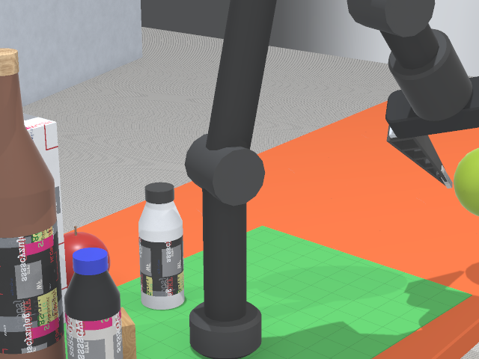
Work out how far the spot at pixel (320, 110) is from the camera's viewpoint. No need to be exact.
about 495 centimeters
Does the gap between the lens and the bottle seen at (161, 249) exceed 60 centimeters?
yes
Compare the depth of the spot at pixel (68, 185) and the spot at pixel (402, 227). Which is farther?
the spot at pixel (68, 185)
